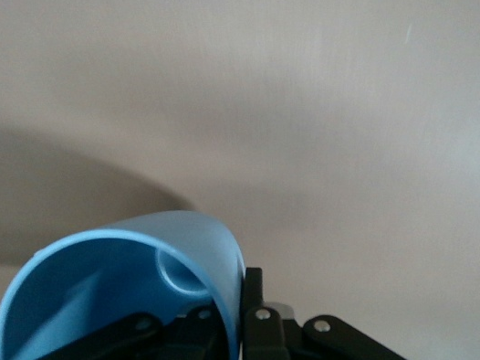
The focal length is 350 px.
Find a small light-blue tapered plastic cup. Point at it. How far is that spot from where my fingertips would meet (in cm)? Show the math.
Where the fingertips would meet: at (241, 302), depth ≈ 16.4 cm
Small light-blue tapered plastic cup: at (162, 264), depth ≈ 21.1 cm
Forward = object depth - fingertip depth = 21.1 - 16.4 = 4.7 cm
Right of the fingertips ≈ -5.0 cm
Down from the fingertips ≈ -0.5 cm
Total distance = √(forward² + right² + down²) = √(4.7² + (-5.0)² + (-0.5)²) = 6.9 cm
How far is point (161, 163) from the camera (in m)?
0.208
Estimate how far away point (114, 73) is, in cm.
18.0
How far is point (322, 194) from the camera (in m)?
0.268
